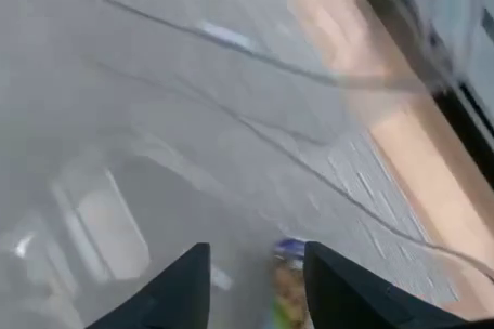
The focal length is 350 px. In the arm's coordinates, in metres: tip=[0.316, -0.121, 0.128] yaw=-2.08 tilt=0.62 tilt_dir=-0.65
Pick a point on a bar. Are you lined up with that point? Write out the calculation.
Bar: pixel (286, 314)
Going straight down, the gripper lands at: (218, 273)
Offset right in the image ≈ 0.046 m
Offset up in the image ≈ -0.026 m
Image right, in the arm's axes = (cos(yaw), sin(yaw)) = (cos(-2.08), sin(-2.08)) = (-0.487, -0.873)
Image up, in the arm's axes = (-sin(yaw), cos(yaw)) = (0.873, -0.487)
Move = offset right · image right + offset up · image up = 0.046 · (-0.487, -0.873) + (-0.026) · (0.873, -0.487) = (-0.045, -0.027) m
New position = tip + move = (0.316, -0.121) + (-0.045, -0.027) = (0.271, -0.148) m
Distance to move = √((-0.045)² + (-0.027)²) = 0.052 m
Lined up (within 0.02 m)? 0.052 ≥ 0.02, so no
